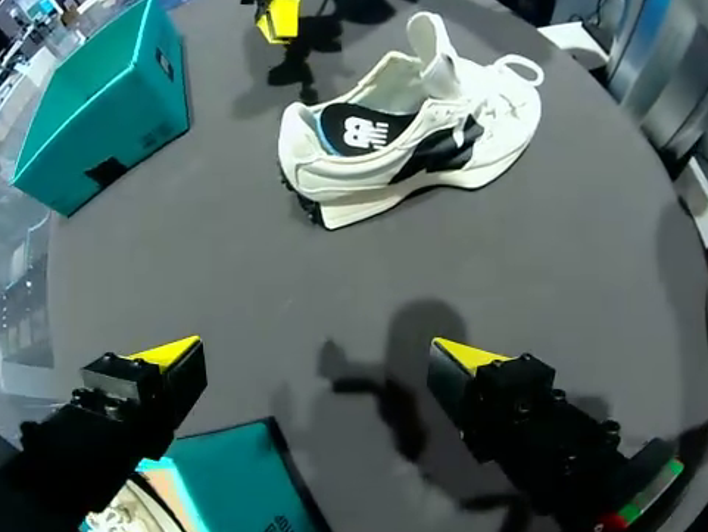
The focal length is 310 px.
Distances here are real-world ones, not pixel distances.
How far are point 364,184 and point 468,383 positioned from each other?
0.201 m

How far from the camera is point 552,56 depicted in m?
0.336

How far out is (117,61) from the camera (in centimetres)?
43.3

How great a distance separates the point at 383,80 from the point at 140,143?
1.157 feet

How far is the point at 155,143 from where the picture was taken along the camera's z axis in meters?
0.361

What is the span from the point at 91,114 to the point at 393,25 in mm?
468

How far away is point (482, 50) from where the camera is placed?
0.351 m

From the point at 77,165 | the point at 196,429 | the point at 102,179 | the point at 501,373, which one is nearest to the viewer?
the point at 501,373

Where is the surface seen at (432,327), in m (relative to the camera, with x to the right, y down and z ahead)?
(0.070, 0.056, 0.270)

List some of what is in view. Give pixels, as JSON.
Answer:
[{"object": "sneaker", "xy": [401, 130]}]

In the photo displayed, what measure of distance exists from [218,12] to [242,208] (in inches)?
22.40

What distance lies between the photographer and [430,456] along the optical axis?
0.239 metres

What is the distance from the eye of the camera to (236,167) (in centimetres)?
34.4

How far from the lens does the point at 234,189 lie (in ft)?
1.099

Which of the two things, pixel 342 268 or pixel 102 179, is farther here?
pixel 102 179

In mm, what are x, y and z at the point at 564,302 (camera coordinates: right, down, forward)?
(207, 42, 255)

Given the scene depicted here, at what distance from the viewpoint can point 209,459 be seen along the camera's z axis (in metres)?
0.164

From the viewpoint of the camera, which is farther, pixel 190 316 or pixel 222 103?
pixel 222 103
